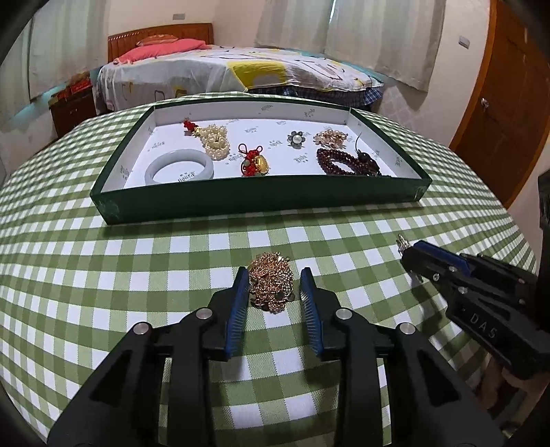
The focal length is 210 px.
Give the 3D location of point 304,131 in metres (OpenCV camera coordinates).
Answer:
(0.042, -0.132, 0.285)

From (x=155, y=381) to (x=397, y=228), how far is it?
0.209 m

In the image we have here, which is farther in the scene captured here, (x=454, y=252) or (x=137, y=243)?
(x=454, y=252)

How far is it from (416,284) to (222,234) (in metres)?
0.157

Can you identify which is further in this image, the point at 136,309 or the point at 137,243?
the point at 137,243

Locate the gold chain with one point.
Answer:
(272, 287)

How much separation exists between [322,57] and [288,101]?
164.8 cm

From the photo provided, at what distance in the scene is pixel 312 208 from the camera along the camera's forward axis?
0.178 meters

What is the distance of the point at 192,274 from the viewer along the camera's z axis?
0.408 ft

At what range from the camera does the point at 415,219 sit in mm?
190

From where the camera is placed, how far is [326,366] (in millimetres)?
95

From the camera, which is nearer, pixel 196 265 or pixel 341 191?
pixel 196 265

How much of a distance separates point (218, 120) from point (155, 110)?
101 mm

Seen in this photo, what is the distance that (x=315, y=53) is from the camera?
134.2 centimetres

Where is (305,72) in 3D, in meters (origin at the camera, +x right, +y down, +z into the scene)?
(0.108, -0.538, 0.620)

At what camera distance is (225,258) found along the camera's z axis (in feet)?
0.445

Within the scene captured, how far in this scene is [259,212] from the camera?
0.167m

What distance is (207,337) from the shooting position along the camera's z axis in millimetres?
67
